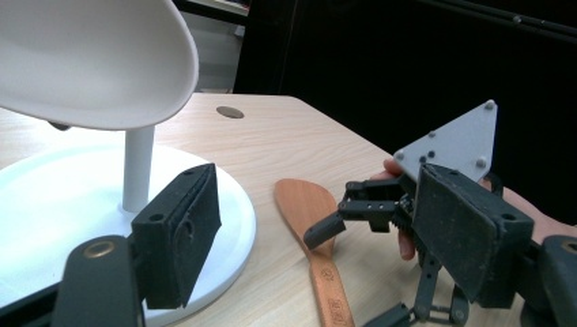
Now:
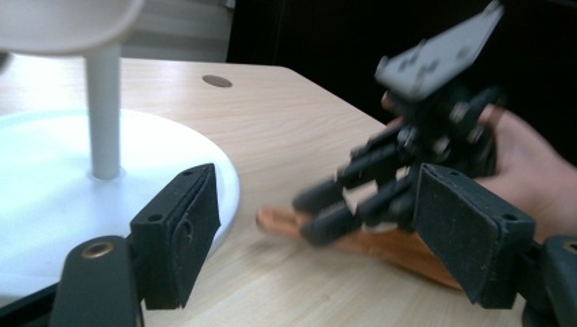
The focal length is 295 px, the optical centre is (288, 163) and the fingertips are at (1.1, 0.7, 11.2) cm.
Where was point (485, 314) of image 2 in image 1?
out of view
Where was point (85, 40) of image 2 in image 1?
[144, 113]
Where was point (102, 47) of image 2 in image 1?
[161, 120]
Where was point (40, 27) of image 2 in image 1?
[106, 101]
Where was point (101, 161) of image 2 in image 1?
[132, 195]
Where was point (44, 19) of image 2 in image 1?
[108, 93]
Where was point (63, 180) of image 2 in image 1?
[98, 214]
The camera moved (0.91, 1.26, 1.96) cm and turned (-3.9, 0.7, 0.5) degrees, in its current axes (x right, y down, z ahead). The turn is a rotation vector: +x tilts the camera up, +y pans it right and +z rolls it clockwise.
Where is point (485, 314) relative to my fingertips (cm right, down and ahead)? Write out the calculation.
Match in image 1: out of view, so can't triangulate
Estimated depth ≈ 23.7 cm
Right of the camera ≈ 16.0 cm
Down from the camera ≈ 12.3 cm
From the fingertips = (right, down, depth) − fingertips = (16.0, 12.3, 23.7) − (1.1, 0.7, 11.2) = (14.9, 11.6, 12.5) cm
Between the fingers? no
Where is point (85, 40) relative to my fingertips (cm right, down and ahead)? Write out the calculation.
Match in image 1: (144, 113)
Lens distortion: small
Corrected for the turn = (144, 113) rotated by (3.9, -0.7, -0.5) degrees = (137, 93)
Parallax in y = 93 − 40 = 53 px
Pixels from centre = 93 − 163 = -70 px
Depth = (focal length × move down − pixels from centre × move ahead) ÷ parallax = (295 × 1.26 − (-70) × 1.96) ÷ 53 = (371.7 − (-137.2)) ÷ 53 = 508.9 ÷ 53 = 9.6 cm
Right of the camera = (x − centre x) × depth ÷ focal length = (85 − 288) × 9.6 ÷ 295 = -6.6 cm
Down from the camera = (y − centre y) × depth ÷ focal length = (40 − 163) × 9.6 ÷ 295 = -4.0 cm
From the fingertips = (right, down, depth) − fingertips = (-6.6, -4.0, 9.6) − (1.1, 0.7, 11.2) = (-7.7, -4.7, -1.6) cm
Between the fingers? no
